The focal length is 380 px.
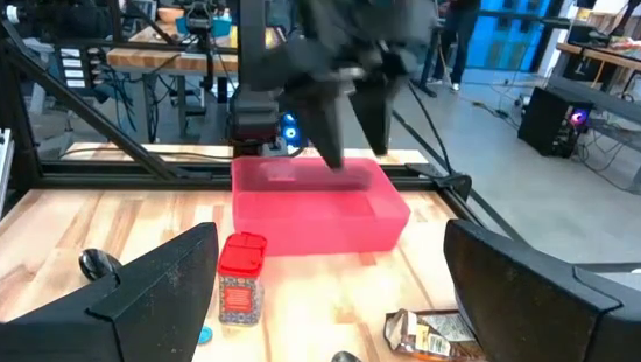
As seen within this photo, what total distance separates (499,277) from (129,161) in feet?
2.30

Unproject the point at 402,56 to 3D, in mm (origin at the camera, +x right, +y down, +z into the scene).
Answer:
(73, -111, 342)

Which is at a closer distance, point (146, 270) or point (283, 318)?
point (146, 270)

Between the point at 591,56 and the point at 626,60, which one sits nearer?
the point at 626,60

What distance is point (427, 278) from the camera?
531 millimetres

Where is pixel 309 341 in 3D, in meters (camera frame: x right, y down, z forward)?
(-0.013, 0.176, 0.418)

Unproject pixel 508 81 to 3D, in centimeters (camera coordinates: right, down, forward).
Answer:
(243.7, -129.3, 498.5)

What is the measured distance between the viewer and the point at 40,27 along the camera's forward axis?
1379 millimetres

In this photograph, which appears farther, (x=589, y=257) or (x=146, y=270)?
(x=589, y=257)

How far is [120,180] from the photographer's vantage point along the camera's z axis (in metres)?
0.62

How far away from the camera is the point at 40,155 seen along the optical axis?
60.3cm

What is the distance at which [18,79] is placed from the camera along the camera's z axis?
1.712 feet

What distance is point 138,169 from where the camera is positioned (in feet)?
2.15

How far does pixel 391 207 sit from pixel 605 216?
98.11 inches

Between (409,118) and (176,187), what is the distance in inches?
124.96

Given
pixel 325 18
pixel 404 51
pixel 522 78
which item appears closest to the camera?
pixel 325 18

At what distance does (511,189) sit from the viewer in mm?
2598

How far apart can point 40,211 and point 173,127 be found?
2.12 m

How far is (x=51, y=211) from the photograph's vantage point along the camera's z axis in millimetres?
555

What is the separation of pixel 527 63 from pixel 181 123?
4.72 metres

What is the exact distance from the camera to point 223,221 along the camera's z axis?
0.59m

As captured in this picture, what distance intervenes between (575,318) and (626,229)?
9.453 feet

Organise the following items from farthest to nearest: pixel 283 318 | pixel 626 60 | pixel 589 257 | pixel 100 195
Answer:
1. pixel 626 60
2. pixel 589 257
3. pixel 100 195
4. pixel 283 318
